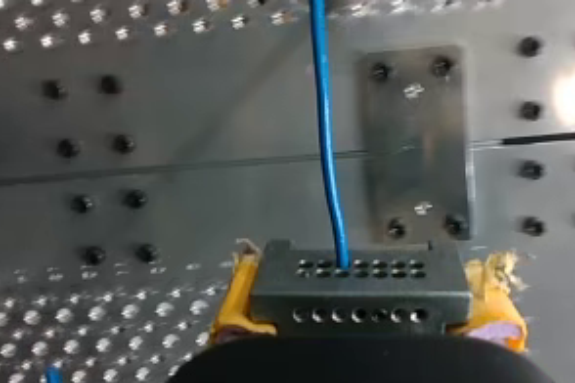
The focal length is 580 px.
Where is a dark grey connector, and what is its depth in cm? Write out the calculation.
Pixel: (356, 303)
Endpoints: (253, 287), (470, 292)
Size in pixels = √((470 − 253)² + (292 − 287)²) = 217 px
True size ≈ 4.3 cm
Depth = focal length × true size ÷ size in pixels = 580 × 4.3 ÷ 217 = 11.5 cm
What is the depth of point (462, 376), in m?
0.08
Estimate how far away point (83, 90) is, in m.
0.31
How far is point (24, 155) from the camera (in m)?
0.32
